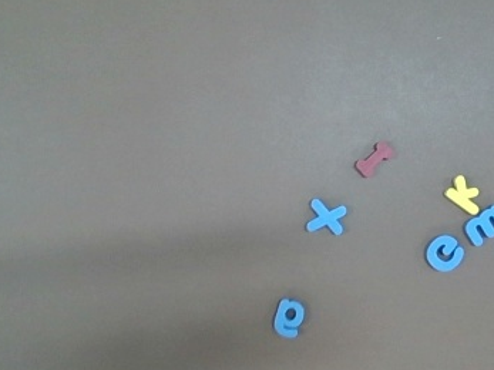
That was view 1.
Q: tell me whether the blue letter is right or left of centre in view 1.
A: Right.
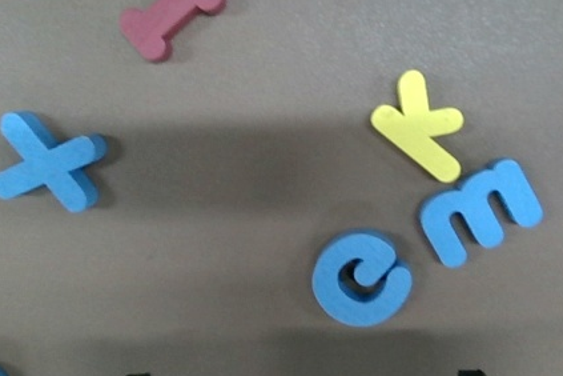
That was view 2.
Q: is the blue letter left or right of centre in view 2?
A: Right.
